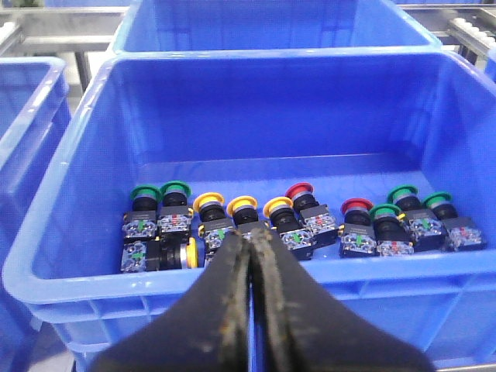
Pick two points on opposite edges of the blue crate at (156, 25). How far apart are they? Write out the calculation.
Real size ≈ 43.0 cm
Edges: (121, 26), (416, 21)
Size in the image = sqrt((416 - 121)^2 + (26 - 21)^2) = 295 px
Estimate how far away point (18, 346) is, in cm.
32.5
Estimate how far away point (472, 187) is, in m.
0.43
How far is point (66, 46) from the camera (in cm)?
104.8
